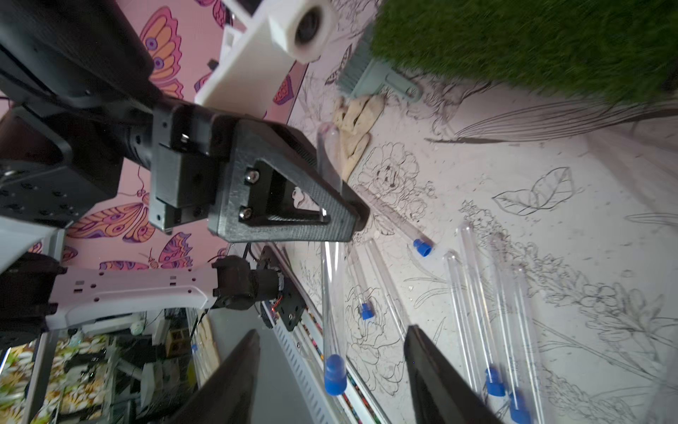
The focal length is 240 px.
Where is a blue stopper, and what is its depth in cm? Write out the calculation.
Pixel: (335, 365)
Opposite edges: (335, 354), (335, 395)
Size in pixels = 395 - 354 = 41 px
Real size ≈ 2.6 cm
Depth = focal length · real size / size in pixels = 240 · 2.6 / 41 = 15.2 cm
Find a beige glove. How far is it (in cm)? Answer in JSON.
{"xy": [354, 119], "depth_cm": 42.1}
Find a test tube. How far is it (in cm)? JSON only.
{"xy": [422, 243], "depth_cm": 30.5}
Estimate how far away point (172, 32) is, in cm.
50.1
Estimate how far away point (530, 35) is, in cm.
23.6
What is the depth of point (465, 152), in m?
0.296
